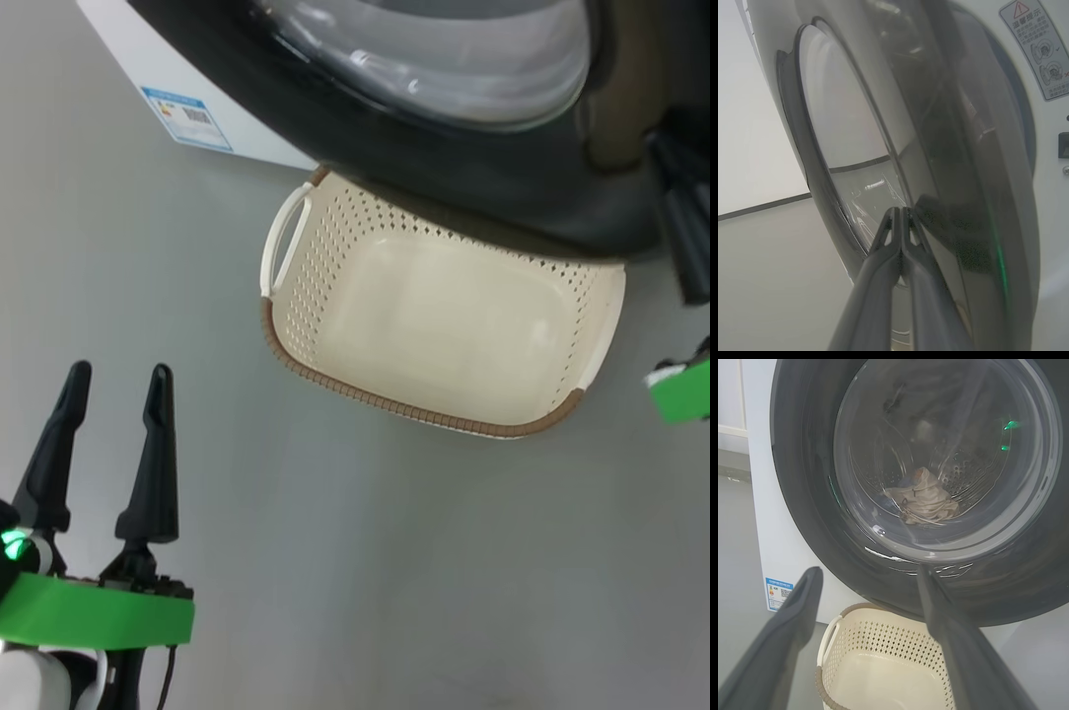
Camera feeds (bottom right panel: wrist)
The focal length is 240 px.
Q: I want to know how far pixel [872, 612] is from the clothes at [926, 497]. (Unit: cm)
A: 27.8 centimeters
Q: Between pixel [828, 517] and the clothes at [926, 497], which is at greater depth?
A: The clothes at [926, 497]
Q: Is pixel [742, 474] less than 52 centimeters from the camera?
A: Nope
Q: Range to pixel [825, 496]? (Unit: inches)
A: 15.7 inches
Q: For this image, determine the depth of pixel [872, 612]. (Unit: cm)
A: 52.8 centimeters
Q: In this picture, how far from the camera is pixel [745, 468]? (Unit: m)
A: 1.265 meters
